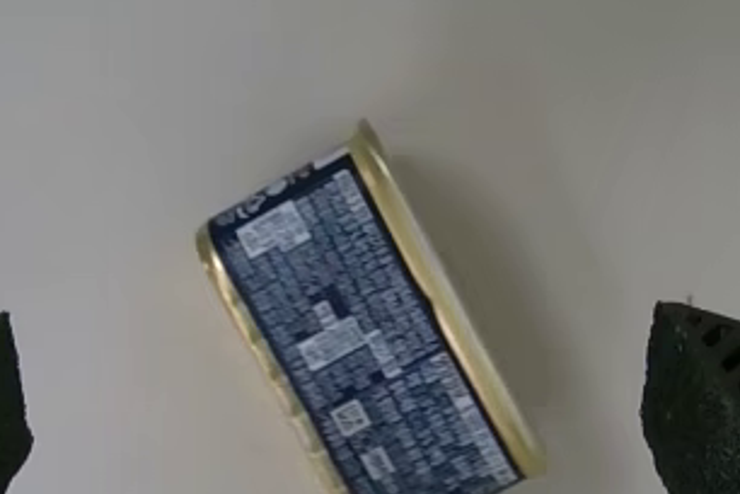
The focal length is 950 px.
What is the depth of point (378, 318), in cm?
22.4
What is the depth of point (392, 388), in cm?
22.6
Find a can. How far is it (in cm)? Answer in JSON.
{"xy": [363, 352], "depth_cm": 22.6}
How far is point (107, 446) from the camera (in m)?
0.280
